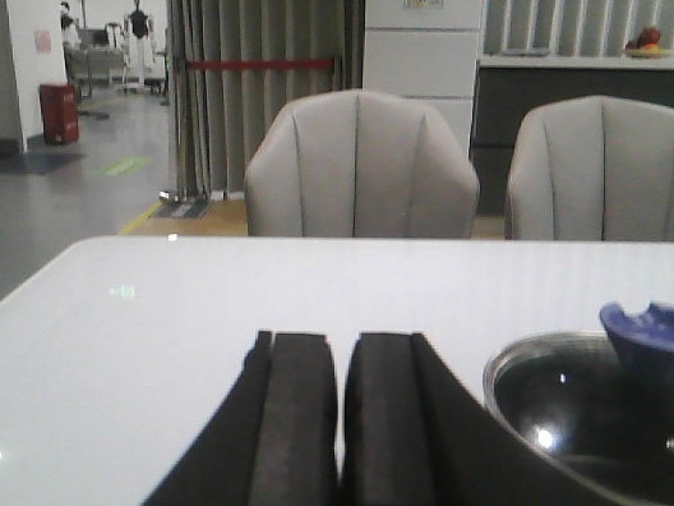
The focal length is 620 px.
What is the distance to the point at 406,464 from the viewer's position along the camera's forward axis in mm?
82

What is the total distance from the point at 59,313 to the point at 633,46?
296.8 centimetres

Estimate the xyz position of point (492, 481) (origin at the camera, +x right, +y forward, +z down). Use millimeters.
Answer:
(17, 70, 25)

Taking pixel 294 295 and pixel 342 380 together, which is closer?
pixel 342 380

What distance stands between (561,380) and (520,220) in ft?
2.723

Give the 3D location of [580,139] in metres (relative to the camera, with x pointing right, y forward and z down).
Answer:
(0.491, 1.262, -0.229)

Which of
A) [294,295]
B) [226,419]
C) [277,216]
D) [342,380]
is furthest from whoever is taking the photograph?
[277,216]

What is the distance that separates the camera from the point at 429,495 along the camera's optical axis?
78mm

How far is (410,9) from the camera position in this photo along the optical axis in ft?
8.804

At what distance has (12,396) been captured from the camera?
0.499 m

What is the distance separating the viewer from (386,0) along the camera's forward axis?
2682 mm

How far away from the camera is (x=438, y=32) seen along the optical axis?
270.2 centimetres

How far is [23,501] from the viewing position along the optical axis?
0.392 metres

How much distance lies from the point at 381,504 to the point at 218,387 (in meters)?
0.460

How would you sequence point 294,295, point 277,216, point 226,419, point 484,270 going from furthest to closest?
point 277,216, point 484,270, point 294,295, point 226,419

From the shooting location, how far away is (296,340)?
0.107m

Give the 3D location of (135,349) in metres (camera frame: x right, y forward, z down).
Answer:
(-0.183, 0.576, 0.087)

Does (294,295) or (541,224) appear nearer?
(294,295)

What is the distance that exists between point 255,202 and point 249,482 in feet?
3.691

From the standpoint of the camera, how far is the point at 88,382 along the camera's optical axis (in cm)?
52.2

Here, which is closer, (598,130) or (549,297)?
(549,297)

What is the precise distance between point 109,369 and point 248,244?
0.347 m

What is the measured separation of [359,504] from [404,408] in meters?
0.018
